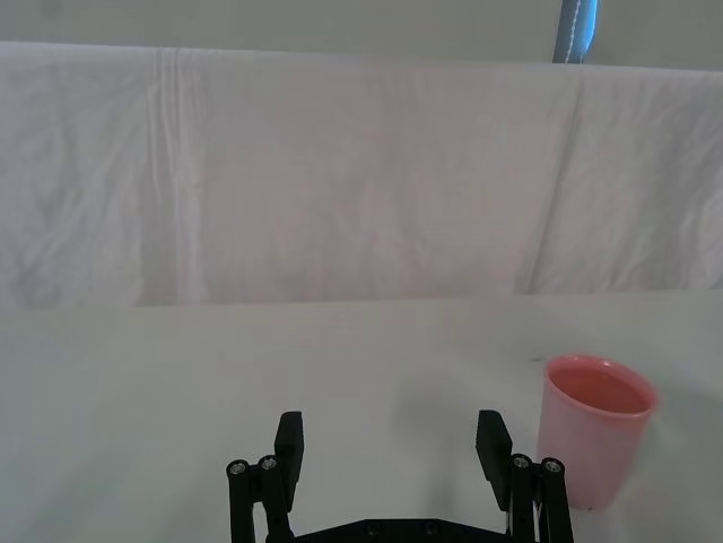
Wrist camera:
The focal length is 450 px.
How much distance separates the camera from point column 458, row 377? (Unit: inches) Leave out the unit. 17.2
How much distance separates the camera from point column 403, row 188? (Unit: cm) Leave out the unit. 58.4
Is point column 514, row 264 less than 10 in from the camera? no
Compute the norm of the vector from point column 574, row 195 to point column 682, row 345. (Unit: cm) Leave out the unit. 23.2
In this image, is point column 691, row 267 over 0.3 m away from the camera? yes
